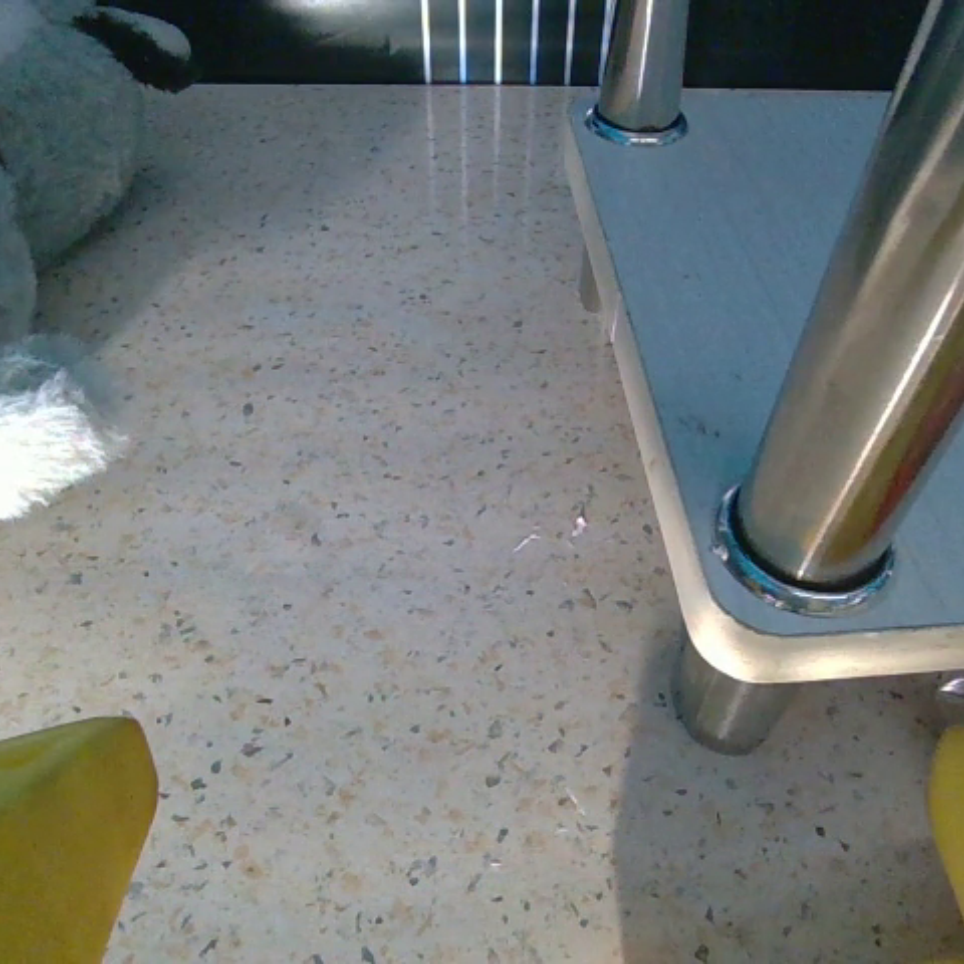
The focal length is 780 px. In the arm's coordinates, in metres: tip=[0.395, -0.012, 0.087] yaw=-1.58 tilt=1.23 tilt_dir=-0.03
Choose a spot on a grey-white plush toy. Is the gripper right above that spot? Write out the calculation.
Grey-white plush toy: pixel (11, 95)
Spot straight below the gripper: (512, 935)
Offset right in the image ≈ -0.160 m
Offset up in the image ≈ 0.201 m
Image right, in the arm's axes = (cos(yaw), sin(yaw)) = (cos(-1.58), sin(-1.58)) = (-0.009, -1.000)
Image up, in the arm's axes = (-sin(yaw), cos(yaw)) = (1.000, -0.009)
Move = offset right * image right + offset up * image up = -0.160 * (-0.009, -1.000) + 0.201 * (1.000, -0.009) = (0.202, 0.158) m
New position = tip + move = (0.395, -0.012) + (0.202, 0.158) = (0.597, 0.146) m
Distance to move = sqrt(0.202^2 + 0.158^2) = 0.256 m
Lined up (within 0.02 m)? 0.256 >= 0.02, so no
